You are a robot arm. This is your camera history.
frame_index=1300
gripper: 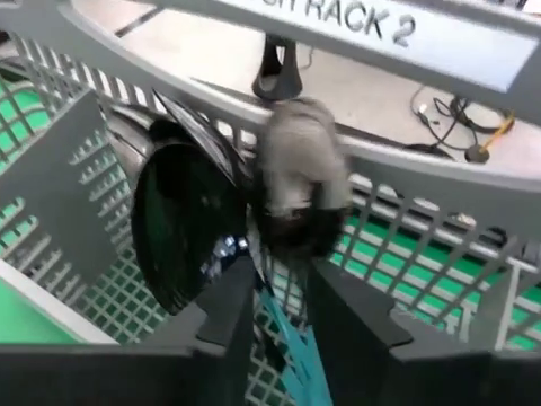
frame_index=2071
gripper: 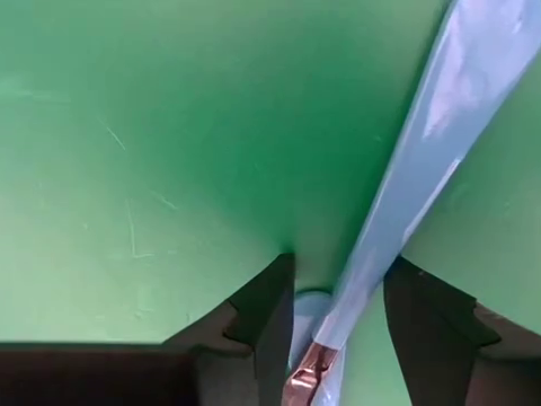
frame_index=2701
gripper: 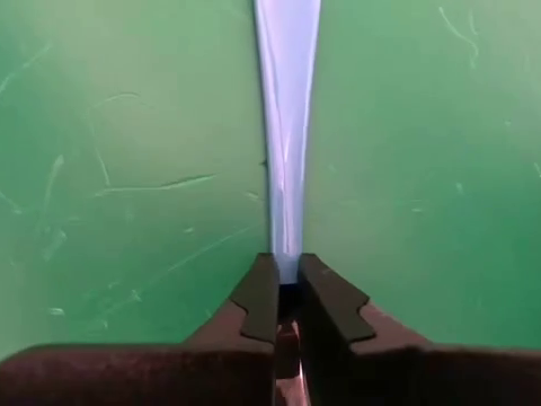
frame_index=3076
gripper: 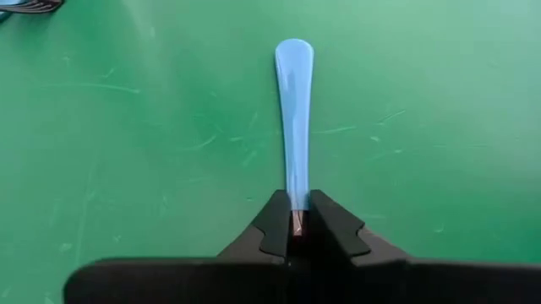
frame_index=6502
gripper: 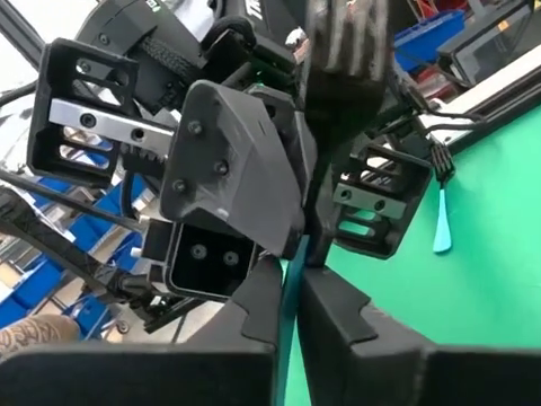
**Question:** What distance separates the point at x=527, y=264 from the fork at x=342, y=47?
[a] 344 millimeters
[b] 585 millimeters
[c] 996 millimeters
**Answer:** [a] 344 millimeters

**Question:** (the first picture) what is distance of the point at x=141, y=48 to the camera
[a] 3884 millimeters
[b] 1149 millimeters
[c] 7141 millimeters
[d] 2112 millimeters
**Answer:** [d] 2112 millimeters

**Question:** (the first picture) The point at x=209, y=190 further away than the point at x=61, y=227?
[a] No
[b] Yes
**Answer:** [a] No

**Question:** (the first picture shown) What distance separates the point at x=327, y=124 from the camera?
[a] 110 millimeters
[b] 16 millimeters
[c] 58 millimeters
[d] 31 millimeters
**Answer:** [a] 110 millimeters

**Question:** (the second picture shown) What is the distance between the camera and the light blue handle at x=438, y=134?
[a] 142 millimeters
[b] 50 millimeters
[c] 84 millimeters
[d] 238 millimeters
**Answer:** [c] 84 millimeters

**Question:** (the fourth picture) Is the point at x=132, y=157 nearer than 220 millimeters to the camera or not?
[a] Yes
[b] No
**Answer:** [a] Yes

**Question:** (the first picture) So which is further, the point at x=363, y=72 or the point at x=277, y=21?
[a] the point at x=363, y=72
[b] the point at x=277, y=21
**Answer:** [a] the point at x=363, y=72

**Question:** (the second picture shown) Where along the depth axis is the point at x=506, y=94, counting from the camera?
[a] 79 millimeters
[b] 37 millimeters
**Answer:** [a] 79 millimeters

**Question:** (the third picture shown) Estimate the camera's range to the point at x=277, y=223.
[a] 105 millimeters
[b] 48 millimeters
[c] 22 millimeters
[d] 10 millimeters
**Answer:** [a] 105 millimeters

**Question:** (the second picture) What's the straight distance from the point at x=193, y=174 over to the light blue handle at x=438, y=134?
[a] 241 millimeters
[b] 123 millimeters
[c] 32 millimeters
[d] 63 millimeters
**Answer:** [d] 63 millimeters

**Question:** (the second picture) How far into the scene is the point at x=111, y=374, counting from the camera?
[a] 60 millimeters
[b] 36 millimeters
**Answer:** [b] 36 millimeters

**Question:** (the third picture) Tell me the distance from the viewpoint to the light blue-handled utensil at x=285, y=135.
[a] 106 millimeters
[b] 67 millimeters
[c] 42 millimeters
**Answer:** [a] 106 millimeters

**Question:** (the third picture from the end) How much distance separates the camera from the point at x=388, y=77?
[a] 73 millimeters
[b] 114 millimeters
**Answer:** [b] 114 millimeters

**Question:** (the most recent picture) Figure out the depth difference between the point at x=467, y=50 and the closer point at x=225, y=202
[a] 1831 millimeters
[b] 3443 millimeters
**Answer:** [a] 1831 millimeters

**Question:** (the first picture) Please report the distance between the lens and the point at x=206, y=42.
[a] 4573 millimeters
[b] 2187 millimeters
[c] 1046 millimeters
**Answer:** [b] 2187 millimeters

